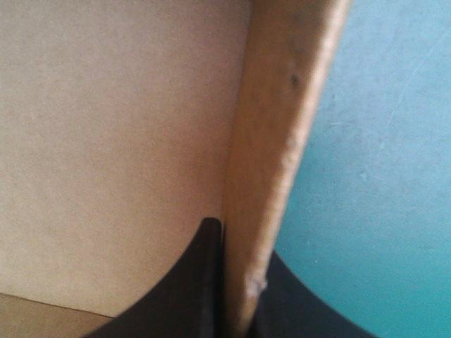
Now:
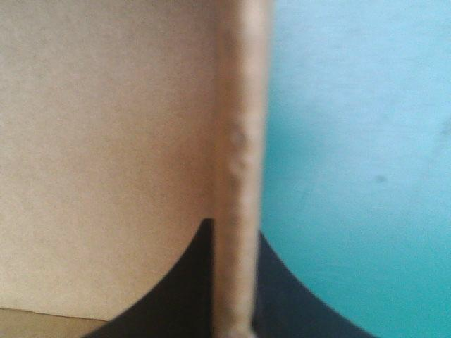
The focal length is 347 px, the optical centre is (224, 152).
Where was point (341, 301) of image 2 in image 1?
out of view
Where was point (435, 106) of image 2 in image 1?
out of view
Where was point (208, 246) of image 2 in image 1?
on the gripper
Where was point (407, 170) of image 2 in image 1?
out of view
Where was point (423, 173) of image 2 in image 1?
out of view
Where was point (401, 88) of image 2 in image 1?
out of view
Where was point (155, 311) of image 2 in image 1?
on the gripper
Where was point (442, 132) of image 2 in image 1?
out of view
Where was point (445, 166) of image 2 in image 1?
out of view
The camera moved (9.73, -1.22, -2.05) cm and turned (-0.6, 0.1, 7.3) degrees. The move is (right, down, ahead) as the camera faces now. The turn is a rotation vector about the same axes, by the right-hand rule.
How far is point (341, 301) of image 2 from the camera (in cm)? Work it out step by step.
Same point in image 1: out of view, so can't triangulate
Estimated depth ≈ 20.1 cm
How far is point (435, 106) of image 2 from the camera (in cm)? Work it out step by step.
Same point in image 1: out of view, so can't triangulate
Estimated depth ≈ 16.9 cm
